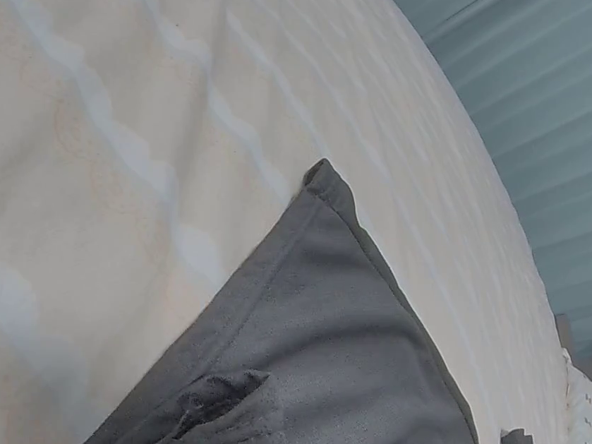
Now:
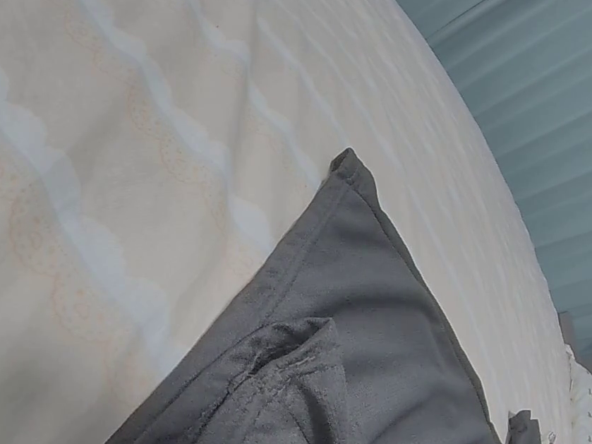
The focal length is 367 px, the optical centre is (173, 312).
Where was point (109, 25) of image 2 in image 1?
[44, 31]
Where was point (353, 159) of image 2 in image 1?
[329, 171]
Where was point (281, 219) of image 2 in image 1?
[238, 246]
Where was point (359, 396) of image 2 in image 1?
[323, 443]
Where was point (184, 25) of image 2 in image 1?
[136, 25]
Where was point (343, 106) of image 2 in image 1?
[323, 110]
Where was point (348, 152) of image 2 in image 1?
[322, 164]
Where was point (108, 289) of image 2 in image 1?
[15, 345]
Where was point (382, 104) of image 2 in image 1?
[369, 106]
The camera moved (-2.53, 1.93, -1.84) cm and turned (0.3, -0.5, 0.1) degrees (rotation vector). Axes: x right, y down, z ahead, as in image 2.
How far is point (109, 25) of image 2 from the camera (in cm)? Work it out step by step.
In image 1: (44, 31)
Lens distortion: too large to triangulate
Depth ~ 15.6 cm
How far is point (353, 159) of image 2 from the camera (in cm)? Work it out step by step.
In image 1: (329, 171)
Lens distortion: too large to triangulate
Depth ~ 22.5 cm
